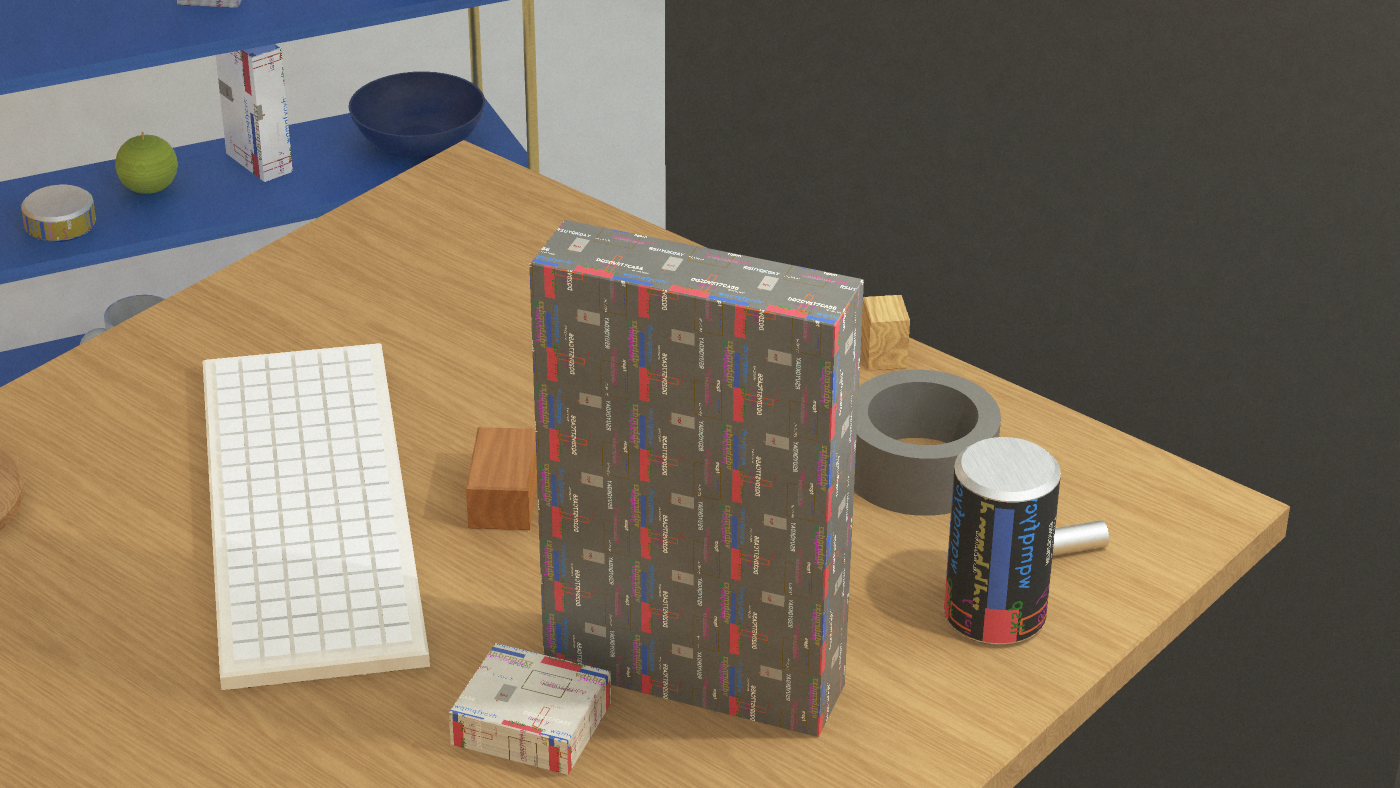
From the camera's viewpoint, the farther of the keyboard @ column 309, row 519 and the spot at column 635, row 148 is the spot at column 635, row 148.
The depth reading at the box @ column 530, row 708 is 1.6 m.
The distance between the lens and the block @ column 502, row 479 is 1.8 m.
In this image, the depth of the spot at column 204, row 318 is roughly 2.0 m.
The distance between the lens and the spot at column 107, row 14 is 3.2 m.
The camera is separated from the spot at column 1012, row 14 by 2.2 m.
